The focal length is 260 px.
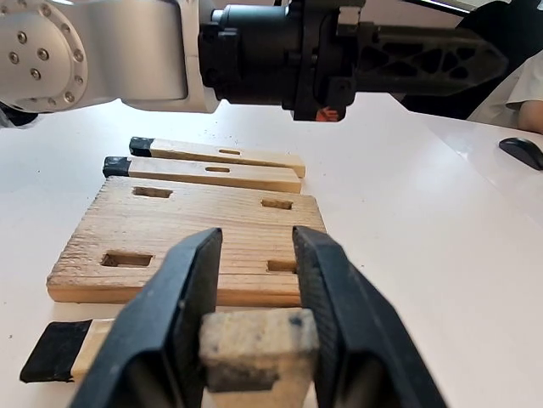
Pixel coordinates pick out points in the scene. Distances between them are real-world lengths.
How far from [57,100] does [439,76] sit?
9.12 inches

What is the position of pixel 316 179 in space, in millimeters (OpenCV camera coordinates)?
(71, -55, 364)

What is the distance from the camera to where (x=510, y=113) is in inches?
33.19

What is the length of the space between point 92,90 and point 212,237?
13.8cm

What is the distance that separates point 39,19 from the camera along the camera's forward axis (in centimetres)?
13.0

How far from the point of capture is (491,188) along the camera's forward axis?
44.6 cm

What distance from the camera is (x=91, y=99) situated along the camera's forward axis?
0.158 metres

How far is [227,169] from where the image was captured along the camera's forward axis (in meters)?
0.307

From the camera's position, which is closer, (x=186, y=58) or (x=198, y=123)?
(x=186, y=58)

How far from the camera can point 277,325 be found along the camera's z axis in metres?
0.067

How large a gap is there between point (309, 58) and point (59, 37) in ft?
0.447

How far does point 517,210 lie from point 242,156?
44.3 centimetres

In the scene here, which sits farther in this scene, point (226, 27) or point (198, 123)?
point (198, 123)

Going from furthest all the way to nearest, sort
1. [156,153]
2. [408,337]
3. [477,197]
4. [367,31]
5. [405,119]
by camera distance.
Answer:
[405,119] > [477,197] > [156,153] > [367,31] > [408,337]

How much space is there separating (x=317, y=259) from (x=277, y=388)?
0.117 ft

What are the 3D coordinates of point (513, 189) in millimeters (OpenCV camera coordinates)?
(444, -53, 459)

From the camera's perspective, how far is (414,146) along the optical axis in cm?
50.7

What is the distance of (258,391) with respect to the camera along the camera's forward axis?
0.071 metres

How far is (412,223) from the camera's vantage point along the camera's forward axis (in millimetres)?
335

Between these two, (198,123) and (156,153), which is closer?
(156,153)

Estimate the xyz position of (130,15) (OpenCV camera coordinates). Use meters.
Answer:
(-0.072, -0.107, 0.136)

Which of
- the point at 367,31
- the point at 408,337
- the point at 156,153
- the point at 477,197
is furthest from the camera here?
the point at 477,197

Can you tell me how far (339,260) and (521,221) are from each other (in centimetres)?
48.4
